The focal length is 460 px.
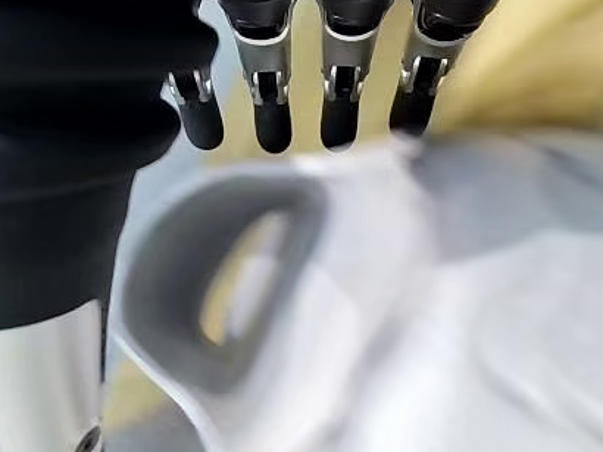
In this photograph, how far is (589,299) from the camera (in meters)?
0.129

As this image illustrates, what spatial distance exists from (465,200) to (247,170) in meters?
0.073

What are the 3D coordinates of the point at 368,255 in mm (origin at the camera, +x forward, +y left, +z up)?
(152, -22, -10)

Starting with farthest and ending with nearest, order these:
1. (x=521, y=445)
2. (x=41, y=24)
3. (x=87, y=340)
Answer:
(x=521, y=445), (x=87, y=340), (x=41, y=24)

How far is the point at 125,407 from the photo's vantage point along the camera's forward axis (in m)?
0.178

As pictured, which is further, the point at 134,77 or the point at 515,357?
the point at 515,357

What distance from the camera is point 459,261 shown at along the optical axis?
0.462ft

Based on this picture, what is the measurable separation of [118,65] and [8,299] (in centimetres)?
3.5

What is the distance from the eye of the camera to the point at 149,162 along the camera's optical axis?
2.54 inches

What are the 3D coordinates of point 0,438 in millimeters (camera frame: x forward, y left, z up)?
(75, 47, -33)

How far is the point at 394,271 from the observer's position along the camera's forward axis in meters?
0.147

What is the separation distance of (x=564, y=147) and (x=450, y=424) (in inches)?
3.58

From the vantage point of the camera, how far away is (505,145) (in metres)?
0.147

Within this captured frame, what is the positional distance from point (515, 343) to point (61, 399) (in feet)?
0.373

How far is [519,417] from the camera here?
125mm

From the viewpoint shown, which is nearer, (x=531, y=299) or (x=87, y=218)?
(x=87, y=218)

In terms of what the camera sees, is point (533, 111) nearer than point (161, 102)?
No

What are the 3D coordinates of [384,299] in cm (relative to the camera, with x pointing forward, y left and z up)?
(14.6, -2.6, -2.3)

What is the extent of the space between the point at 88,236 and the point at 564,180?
0.433ft

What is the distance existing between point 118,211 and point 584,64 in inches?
6.59

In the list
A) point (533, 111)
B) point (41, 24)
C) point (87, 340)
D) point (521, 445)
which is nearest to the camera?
point (41, 24)

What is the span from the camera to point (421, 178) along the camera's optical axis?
15.1 centimetres

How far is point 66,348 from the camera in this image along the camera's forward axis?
72 mm
